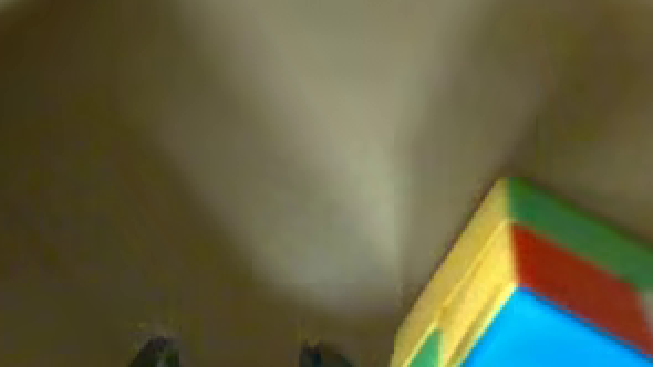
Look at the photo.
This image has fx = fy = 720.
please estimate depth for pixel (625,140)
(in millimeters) Approximately 158 mm.
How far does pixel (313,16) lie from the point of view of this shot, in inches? About 6 in.
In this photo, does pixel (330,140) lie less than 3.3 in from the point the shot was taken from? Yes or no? no
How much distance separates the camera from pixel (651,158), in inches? Roughly 6 in.
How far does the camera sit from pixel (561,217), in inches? Somewhere near 6 in.
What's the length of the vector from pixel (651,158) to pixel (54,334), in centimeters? Best guess: 15 cm.
